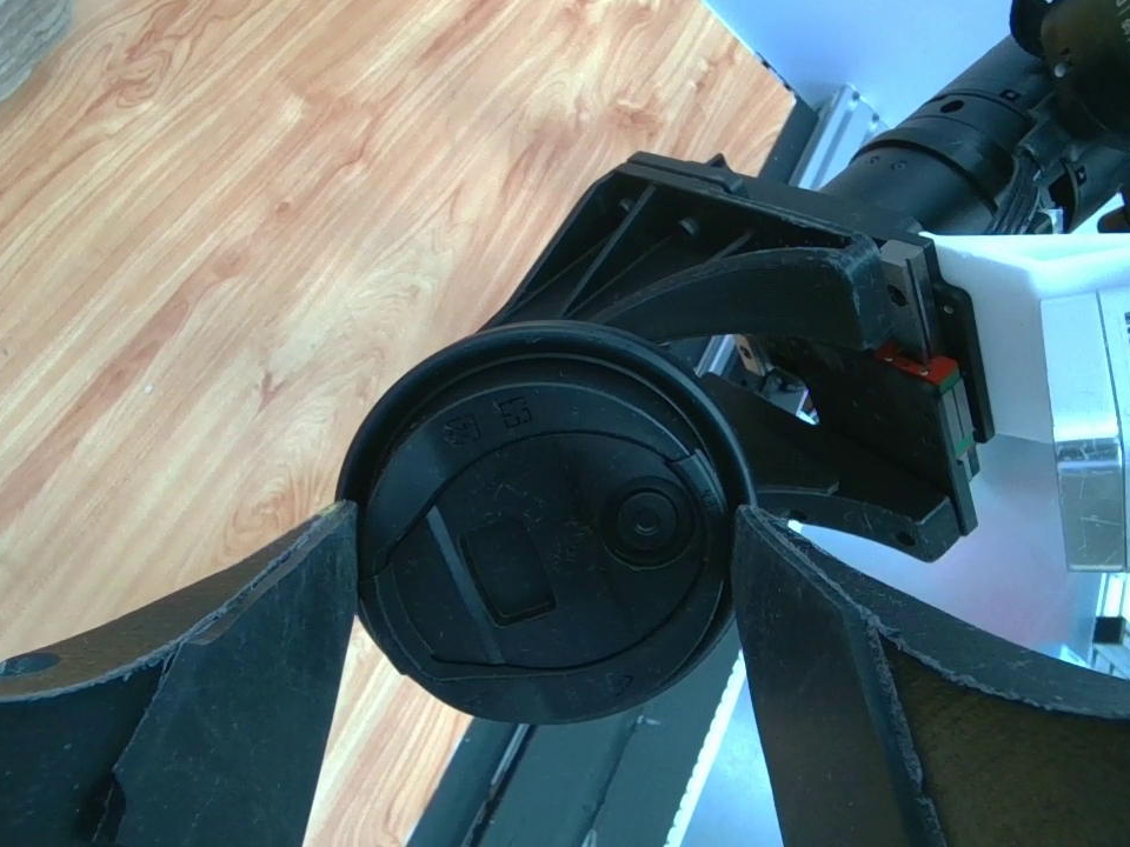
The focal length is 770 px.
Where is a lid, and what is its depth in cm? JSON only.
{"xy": [549, 520], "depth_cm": 14.7}
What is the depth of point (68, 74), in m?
0.41
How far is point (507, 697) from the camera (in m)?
0.16
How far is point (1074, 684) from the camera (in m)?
0.07
